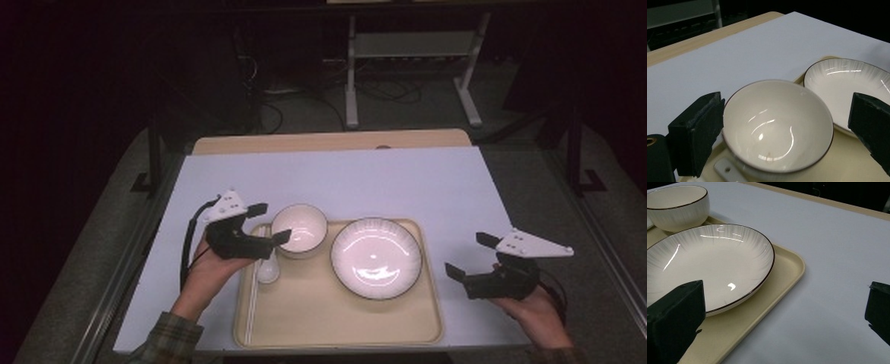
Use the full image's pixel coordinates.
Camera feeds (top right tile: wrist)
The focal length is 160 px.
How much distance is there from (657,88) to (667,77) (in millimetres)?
31

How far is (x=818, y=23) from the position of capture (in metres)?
0.550

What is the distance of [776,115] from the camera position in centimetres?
22.4

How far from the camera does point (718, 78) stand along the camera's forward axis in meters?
0.312

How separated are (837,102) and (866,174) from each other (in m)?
0.119

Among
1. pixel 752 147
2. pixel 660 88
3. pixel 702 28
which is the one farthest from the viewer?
pixel 702 28

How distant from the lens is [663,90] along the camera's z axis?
0.926 feet

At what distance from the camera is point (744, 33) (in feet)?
1.543

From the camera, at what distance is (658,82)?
0.967 ft

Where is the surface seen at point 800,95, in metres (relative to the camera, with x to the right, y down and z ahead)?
(0.041, 0.006, 0.213)

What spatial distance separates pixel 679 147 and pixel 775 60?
0.331m

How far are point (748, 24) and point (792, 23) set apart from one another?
0.147 meters

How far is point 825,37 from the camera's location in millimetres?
477

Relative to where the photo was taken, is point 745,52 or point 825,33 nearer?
point 745,52

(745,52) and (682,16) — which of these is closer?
(745,52)

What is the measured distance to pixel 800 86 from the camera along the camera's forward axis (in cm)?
21.2

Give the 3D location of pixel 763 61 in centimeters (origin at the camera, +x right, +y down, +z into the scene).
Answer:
(-1.1, -6.5, 36.8)
